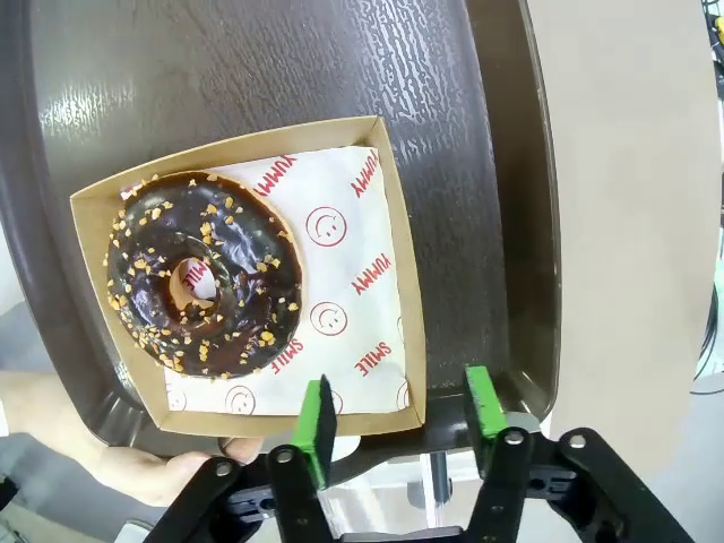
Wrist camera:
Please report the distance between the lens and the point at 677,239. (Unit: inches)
~14.8 in
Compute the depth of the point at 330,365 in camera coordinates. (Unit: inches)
~7.0 in
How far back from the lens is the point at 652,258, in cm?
~38.6 cm
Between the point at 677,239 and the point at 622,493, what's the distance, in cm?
~44.1 cm
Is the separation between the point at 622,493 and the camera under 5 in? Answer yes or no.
yes
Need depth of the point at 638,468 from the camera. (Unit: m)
~0.499 m
